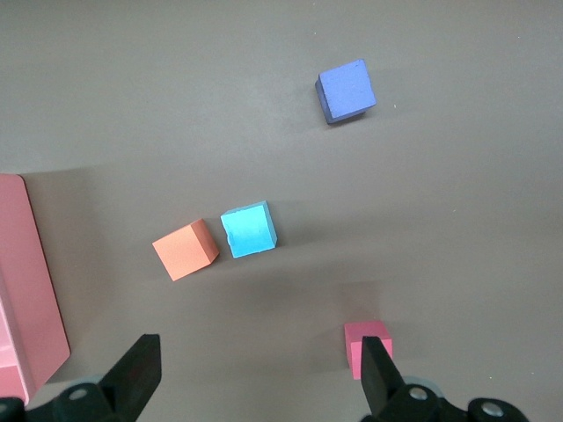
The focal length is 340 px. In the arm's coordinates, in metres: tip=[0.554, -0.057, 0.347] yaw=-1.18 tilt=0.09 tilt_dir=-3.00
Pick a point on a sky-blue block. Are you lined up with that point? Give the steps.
Sky-blue block: pixel (249, 226)
Going straight down, the gripper lands at: (282, 214)
Error right in the image ≈ -0.042 m
Error up in the image ≈ -0.003 m
Image right, in the arm's axes = (cos(yaw), sin(yaw)) = (cos(-1.18), sin(-1.18)) = (0.381, -0.925)
Image up, in the arm's axes = (-sin(yaw), cos(yaw)) = (0.925, 0.381)
Move = error right · image right + error up · image up = -0.042 · (0.381, -0.925) + (-0.003) · (0.925, 0.381) = (-0.019, 0.038) m
Goal = tip + move = (0.554, -0.057) + (-0.019, 0.038) = (0.535, -0.019) m
Length of the move = √((-0.019)² + 0.038²) = 0.042 m
Lined up (within 0.02 m)? 0.042 ≥ 0.02, so no
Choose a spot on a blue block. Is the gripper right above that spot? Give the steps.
Blue block: pixel (345, 91)
Going straight down, the gripper lands at: (282, 214)
Error right in the image ≈ 0.083 m
Error up in the image ≈ 0.166 m
Image right, in the arm's axes = (cos(yaw), sin(yaw)) = (cos(-1.18), sin(-1.18)) = (0.381, -0.925)
Image up, in the arm's axes = (-sin(yaw), cos(yaw)) = (0.925, 0.381)
Move = error right · image right + error up · image up = 0.083 · (0.381, -0.925) + 0.166 · (0.925, 0.381) = (0.185, -0.014) m
Goal = tip + move = (0.554, -0.057) + (0.185, -0.014) = (0.739, -0.071) m
Length of the move = √(0.185² + (-0.014)²) = 0.186 m
Lined up (within 0.02 m)? 0.186 ≥ 0.02, so no
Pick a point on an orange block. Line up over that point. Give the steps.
Orange block: pixel (188, 250)
Going straight down, the gripper lands at: (282, 214)
Error right in the image ≈ -0.125 m
Error up in the image ≈ -0.035 m
Image right, in the arm's axes = (cos(yaw), sin(yaw)) = (cos(-1.18), sin(-1.18)) = (0.381, -0.925)
Image up, in the arm's axes = (-sin(yaw), cos(yaw)) = (0.925, 0.381)
Move = error right · image right + error up · image up = -0.125 · (0.381, -0.925) + (-0.035) · (0.925, 0.381) = (-0.080, 0.102) m
Goal = tip + move = (0.554, -0.057) + (-0.080, 0.102) = (0.474, 0.045) m
Length of the move = √((-0.080)² + 0.102²) = 0.130 m
Lined up already (within 0.02 m)? 0.130 ≥ 0.02, so no
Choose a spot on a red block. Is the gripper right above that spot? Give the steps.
Red block: pixel (370, 329)
Going straight down, the gripper lands at: (282, 214)
Error right in the image ≈ 0.130 m
Error up in the image ≈ -0.170 m
Image right, in the arm's axes = (cos(yaw), sin(yaw)) = (cos(-1.18), sin(-1.18)) = (0.381, -0.925)
Image up, in the arm's axes = (-sin(yaw), cos(yaw)) = (0.925, 0.381)
Move = error right · image right + error up · image up = 0.130 · (0.381, -0.925) + (-0.170) · (0.925, 0.381) = (-0.108, -0.185) m
Goal = tip + move = (0.554, -0.057) + (-0.108, -0.185) = (0.446, -0.242) m
Length of the move = √((-0.108)² + (-0.185)²) = 0.214 m
Lined up (within 0.02 m)? 0.214 ≥ 0.02, so no
